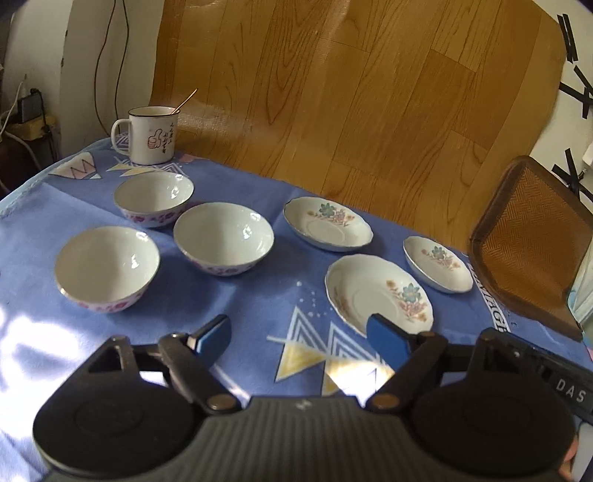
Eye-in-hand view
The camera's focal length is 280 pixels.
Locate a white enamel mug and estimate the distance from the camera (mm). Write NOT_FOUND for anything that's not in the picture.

(148, 135), 348 mm

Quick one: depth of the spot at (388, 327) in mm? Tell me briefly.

Roughly 122 mm.

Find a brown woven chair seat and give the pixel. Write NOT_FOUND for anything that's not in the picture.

(530, 241)

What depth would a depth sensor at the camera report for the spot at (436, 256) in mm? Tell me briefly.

Around 386 mm.

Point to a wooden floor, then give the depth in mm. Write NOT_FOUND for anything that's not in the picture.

(352, 92), 402 mm

